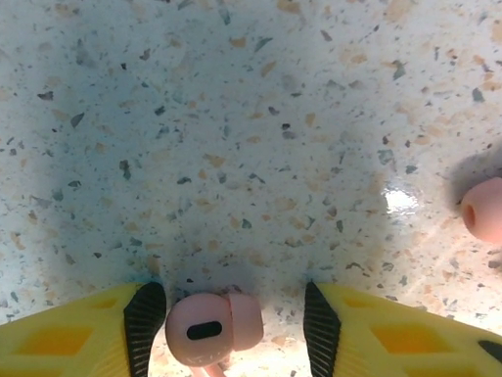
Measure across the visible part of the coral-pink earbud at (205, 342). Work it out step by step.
Real size: about 2.0 cm
Endpoints: (167, 342), (257, 342)
Apparent size = 257 - 167 = 90 px
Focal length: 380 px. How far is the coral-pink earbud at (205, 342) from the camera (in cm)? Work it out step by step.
Distance from the camera = focal length * real size / apparent size = 380 * 2.0 / 90 = 8.4 cm
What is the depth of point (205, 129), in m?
0.079
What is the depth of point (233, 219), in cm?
8.5
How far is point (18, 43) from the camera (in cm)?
7.4
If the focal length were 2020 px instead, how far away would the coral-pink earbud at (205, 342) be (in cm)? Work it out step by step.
Distance from the camera = focal length * real size / apparent size = 2020 * 2.0 / 90 = 44.9 cm
